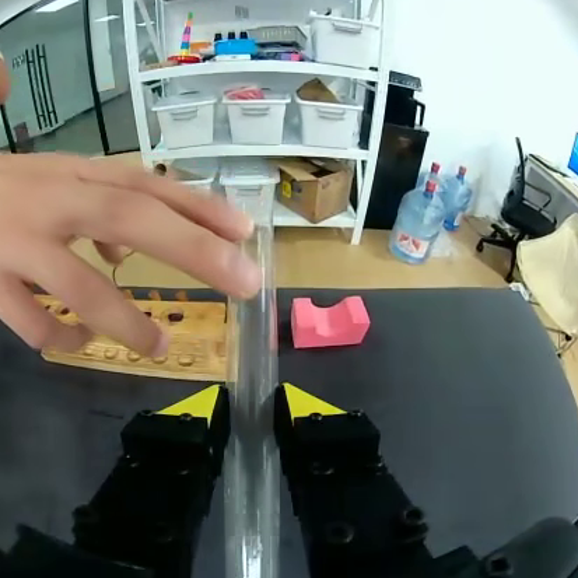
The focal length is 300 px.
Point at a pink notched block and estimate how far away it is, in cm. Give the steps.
Location: (332, 321)
Edge pixels: (329, 306), (331, 346)
Span in the image = √((331 - 329)² + (346 - 306)²) = 40 px
True span ≈ 4.6 cm
Depth = focal length × true span / span in the image = 300 × 4.6 / 40 = 34.5 cm
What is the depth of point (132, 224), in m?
0.104
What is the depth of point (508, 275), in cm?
145.9
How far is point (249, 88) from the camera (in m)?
1.088
